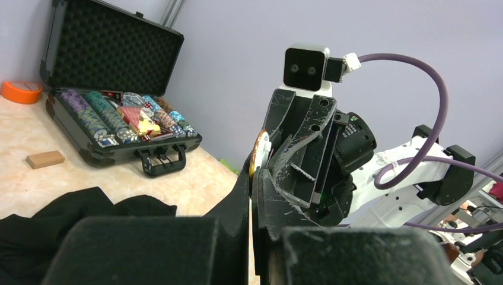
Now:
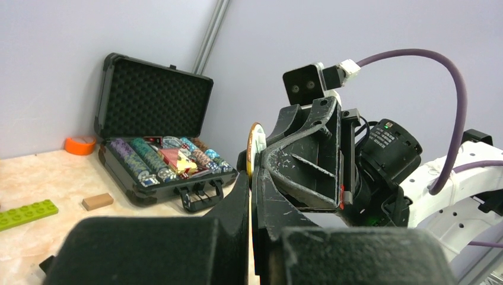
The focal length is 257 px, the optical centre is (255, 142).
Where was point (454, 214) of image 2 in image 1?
[397, 198]
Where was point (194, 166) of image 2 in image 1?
[157, 128]
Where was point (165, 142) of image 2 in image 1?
[125, 98]
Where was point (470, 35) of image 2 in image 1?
[442, 32]
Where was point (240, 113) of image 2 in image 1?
[210, 76]
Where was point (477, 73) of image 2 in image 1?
[439, 70]
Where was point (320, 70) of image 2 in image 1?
moved
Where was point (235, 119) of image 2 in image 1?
[204, 82]
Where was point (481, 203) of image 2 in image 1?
[420, 190]
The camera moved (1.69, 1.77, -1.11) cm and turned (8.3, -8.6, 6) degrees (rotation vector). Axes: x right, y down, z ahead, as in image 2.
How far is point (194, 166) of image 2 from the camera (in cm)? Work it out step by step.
Match in image 1: (157, 128)
Lens distortion: small
Corrected for the turn = (157, 128) rotated by (-8.3, 8.6, -6) degrees = (200, 173)
Disparity in y = 173 - 166 = 7 px, too small to triangulate
Depth ~ 67.7 cm
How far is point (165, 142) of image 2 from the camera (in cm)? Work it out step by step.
Match in image 1: (125, 98)
Lens distortion: small
Corrected for the turn = (125, 98) rotated by (-8.3, 8.6, -6) degrees = (170, 148)
Disparity in y = 148 - 142 = 6 px, too small to triangulate
Depth ~ 74.5 cm
